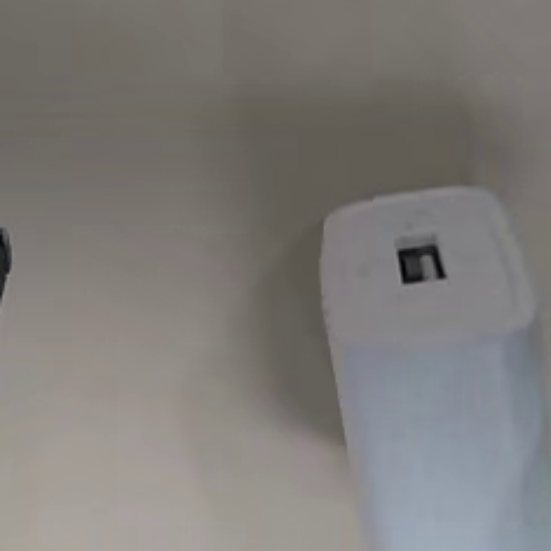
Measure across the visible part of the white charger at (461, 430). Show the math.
Actual size ≈ 2.2 cm
Edges: (348, 446), (548, 418)
Apparent size = √((548 − 348)² + (446 − 418)²) = 202 px
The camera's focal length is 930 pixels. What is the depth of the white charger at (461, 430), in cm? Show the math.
Distance = focal length × actual size / apparent size = 930 × 2.2 / 202 = 10.1 cm
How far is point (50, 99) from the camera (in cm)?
12.0
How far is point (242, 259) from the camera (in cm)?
12.7
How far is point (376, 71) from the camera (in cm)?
11.4
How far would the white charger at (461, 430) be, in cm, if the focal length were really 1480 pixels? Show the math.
Distance = focal length × actual size / apparent size = 1480 × 2.2 / 202 = 16.1 cm
